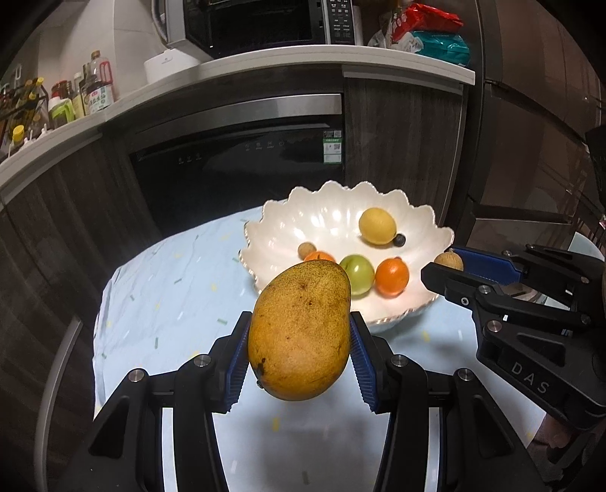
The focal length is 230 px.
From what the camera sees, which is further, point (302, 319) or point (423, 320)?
point (423, 320)

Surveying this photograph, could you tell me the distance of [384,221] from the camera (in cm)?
32.1

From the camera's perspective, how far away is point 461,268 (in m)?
0.123

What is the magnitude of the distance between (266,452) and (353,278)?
0.209m

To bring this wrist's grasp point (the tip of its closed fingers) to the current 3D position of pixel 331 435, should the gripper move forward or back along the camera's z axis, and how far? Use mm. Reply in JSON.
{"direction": "forward", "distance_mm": 39}

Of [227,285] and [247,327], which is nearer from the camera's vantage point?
[247,327]

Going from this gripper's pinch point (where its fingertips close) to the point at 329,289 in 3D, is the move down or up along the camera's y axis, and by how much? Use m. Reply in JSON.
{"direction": "up", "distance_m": 0.020}

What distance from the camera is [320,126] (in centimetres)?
46.9

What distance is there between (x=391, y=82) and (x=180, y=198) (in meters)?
0.625

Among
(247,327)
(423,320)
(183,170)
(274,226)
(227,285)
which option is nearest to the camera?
(247,327)

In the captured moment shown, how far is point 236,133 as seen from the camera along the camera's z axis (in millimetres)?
477

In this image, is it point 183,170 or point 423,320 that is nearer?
point 423,320

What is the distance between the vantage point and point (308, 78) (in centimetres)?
39.1

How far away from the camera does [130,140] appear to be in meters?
0.452

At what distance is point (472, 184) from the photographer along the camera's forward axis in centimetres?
46.9

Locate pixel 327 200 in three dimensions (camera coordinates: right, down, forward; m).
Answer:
(0.046, -0.098, 0.392)

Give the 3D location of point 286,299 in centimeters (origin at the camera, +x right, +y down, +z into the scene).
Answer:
(-0.6, 1.9, 10.2)

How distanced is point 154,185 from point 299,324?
0.667 meters

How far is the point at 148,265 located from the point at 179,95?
399 millimetres

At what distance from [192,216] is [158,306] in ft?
1.337

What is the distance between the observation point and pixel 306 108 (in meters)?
0.437

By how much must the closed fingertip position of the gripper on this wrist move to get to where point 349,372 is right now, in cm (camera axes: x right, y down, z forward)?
(5.2, 8.6, 8.8)

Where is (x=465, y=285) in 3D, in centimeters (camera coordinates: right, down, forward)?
(8.9, 1.5, 10.2)

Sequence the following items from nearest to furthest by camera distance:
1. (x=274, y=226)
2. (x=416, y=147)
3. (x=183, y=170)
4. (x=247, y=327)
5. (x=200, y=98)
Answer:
(x=247, y=327) < (x=274, y=226) < (x=200, y=98) < (x=416, y=147) < (x=183, y=170)

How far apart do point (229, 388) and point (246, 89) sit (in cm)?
54.3

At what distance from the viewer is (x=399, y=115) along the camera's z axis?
1.425 feet

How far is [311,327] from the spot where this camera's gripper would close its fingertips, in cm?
4.0
